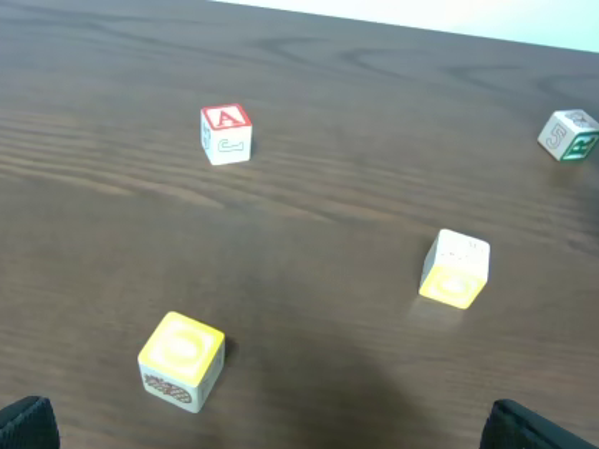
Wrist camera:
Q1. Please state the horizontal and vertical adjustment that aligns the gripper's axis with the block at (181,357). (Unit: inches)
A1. 1.4 in to the left; 2.2 in down.

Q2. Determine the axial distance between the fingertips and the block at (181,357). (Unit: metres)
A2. 0.094 m.

